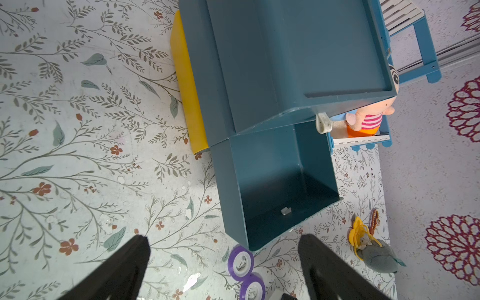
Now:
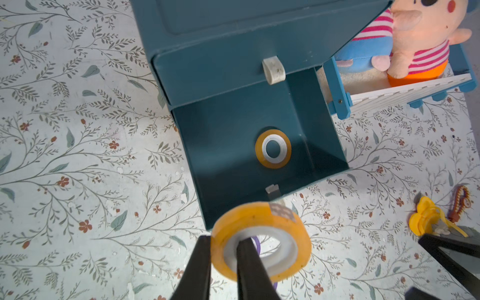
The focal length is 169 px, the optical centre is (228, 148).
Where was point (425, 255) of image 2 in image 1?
[356, 261]
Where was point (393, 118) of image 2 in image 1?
[342, 156]
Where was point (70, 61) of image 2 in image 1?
[68, 40]
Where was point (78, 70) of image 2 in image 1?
[78, 54]
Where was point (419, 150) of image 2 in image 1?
[355, 182]
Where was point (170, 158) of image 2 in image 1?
[177, 171]
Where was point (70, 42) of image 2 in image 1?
[71, 18]
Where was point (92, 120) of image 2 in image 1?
[91, 117]
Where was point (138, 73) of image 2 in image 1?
[151, 76]
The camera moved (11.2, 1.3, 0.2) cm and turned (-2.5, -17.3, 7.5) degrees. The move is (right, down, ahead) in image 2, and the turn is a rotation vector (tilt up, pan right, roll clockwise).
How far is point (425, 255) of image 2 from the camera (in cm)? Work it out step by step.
Match in image 1: (356, 261)
Lens distortion: small, but non-square pixels can throw off triangulation
Estimated depth ≈ 35.1 cm
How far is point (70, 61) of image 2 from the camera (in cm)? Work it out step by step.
Match in image 1: (68, 40)
Lens distortion: small, but non-square pixels can throw off triangulation
Estimated depth ≈ 29.8 cm
